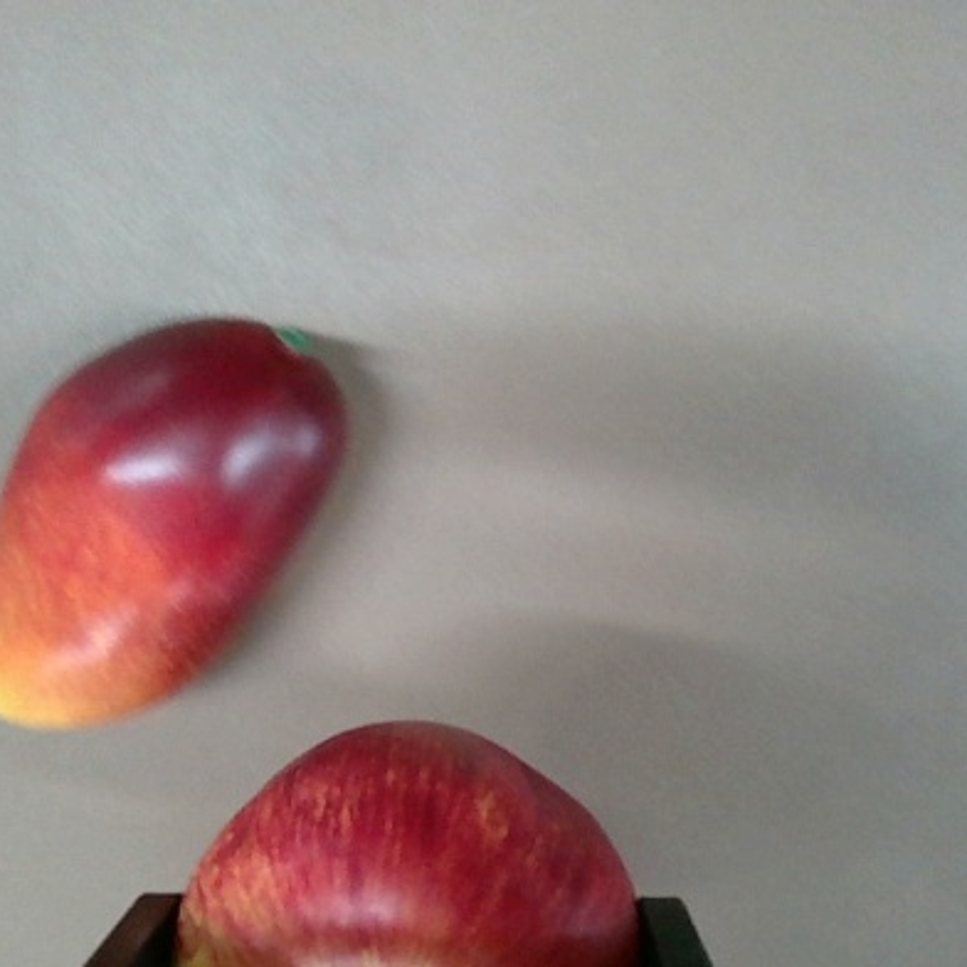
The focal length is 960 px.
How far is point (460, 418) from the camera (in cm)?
25.1
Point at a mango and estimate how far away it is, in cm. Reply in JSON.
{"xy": [139, 519], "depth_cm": 20.8}
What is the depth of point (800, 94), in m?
0.226
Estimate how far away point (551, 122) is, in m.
0.230
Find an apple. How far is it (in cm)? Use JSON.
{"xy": [408, 948], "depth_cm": 12.7}
